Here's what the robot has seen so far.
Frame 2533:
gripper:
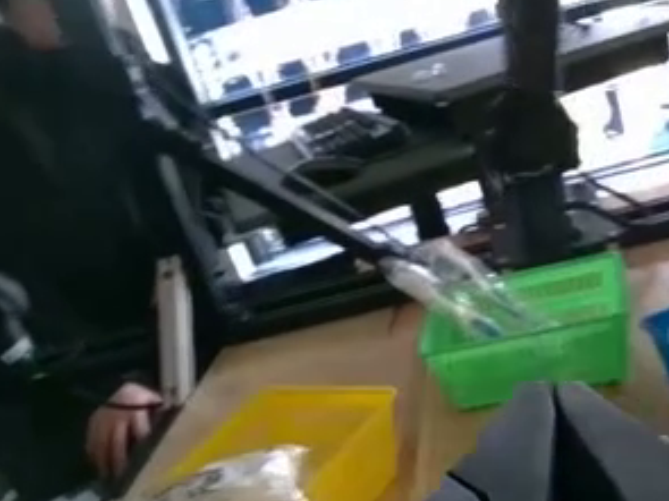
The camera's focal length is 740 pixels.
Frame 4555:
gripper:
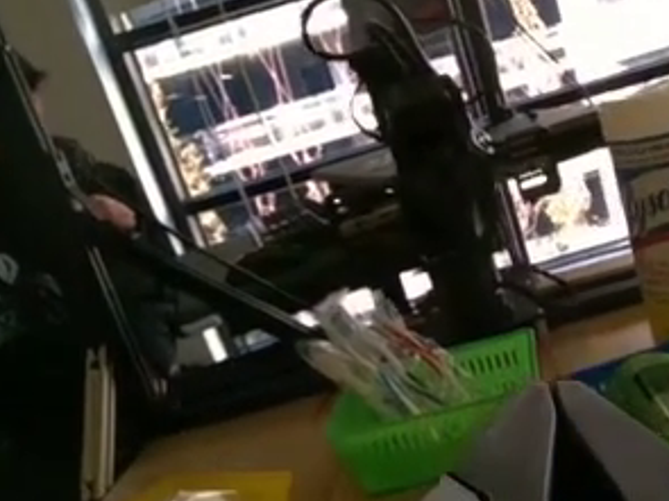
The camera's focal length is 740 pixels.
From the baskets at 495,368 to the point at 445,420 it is 9.7 cm.
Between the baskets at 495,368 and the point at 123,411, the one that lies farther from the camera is the point at 123,411.
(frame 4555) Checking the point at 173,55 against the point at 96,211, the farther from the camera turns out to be the point at 173,55.
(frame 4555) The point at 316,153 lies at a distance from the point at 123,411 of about 284.2 cm.
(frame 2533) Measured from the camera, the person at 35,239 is 94.5 cm away.
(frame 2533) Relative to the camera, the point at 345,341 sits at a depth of 71.4 cm.
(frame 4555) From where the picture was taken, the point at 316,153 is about 354.2 cm away.
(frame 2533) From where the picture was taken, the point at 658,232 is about 68.9 cm away.
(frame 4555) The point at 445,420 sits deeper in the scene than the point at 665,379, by 11.3 cm.
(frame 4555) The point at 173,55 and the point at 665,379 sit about 342.5 cm from each other.
